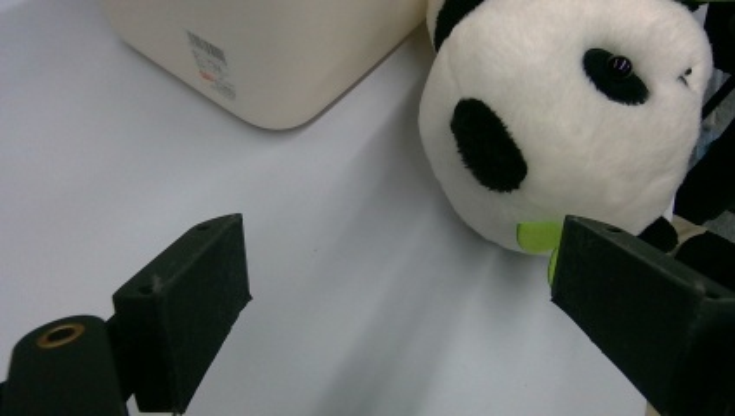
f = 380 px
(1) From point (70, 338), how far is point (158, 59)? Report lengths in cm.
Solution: 21.6 centimeters
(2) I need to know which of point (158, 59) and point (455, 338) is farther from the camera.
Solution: point (158, 59)
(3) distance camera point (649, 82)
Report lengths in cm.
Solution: 14.1 centimeters
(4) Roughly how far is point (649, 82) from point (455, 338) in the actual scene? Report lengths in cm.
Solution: 13.9 centimeters
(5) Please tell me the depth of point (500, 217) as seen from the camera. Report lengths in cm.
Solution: 17.0 centimeters
